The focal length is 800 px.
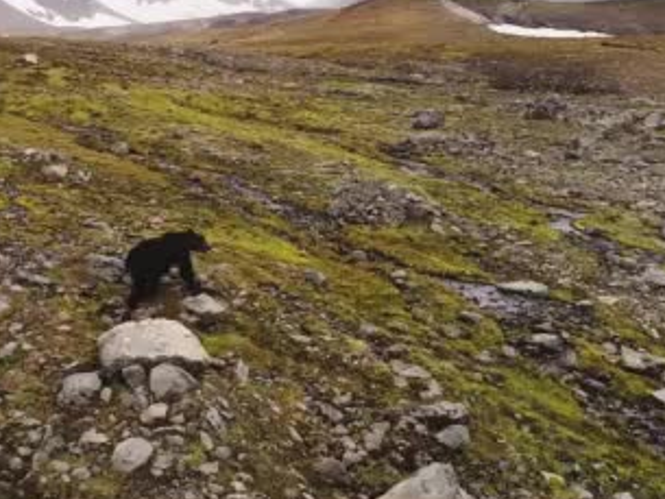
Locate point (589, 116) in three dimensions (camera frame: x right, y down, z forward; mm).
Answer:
(11591, -6160, 38927)

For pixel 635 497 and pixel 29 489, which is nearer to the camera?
pixel 29 489

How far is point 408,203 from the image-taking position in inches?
844

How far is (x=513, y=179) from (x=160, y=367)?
19077 millimetres

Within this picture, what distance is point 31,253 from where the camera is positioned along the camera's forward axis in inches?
568

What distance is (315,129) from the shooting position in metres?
33.4

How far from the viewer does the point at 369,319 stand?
14.0 meters

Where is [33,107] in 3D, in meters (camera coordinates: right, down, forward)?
(-11.81, -5.62, 30.27)

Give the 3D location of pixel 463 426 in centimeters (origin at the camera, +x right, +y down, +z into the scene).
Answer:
(159, 219, 1058)

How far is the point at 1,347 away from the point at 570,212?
1714 cm

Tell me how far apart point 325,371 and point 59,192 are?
34.3ft

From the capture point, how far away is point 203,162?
25.0 metres

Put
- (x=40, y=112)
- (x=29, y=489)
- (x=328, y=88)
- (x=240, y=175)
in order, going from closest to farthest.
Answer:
(x=29, y=489) → (x=240, y=175) → (x=40, y=112) → (x=328, y=88)

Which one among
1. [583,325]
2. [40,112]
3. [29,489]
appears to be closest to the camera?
[29,489]

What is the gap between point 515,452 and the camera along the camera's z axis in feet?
34.1

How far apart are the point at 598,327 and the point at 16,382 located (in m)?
9.92

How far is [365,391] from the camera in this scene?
11.3 meters

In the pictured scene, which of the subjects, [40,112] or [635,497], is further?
[40,112]

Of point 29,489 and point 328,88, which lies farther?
point 328,88

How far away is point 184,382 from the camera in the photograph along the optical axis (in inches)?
398

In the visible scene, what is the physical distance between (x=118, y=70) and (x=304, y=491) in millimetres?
39057

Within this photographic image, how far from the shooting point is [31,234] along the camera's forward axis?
1560 cm

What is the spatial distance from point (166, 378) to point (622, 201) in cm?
1852
